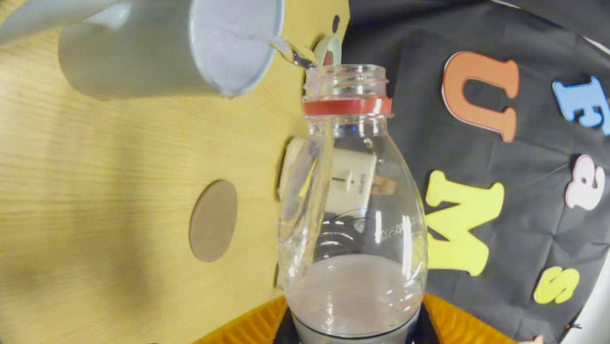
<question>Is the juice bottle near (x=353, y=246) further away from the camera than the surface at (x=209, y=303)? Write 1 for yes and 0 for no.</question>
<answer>0</answer>
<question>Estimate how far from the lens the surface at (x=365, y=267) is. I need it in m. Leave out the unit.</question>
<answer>0.089</answer>
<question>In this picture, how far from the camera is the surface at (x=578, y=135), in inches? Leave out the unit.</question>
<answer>28.8</answer>
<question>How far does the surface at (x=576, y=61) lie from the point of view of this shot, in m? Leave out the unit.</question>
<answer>0.725</answer>
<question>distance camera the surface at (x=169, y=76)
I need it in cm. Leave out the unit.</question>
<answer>9.1</answer>
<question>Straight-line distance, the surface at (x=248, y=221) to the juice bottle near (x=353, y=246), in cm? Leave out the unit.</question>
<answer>32.2</answer>
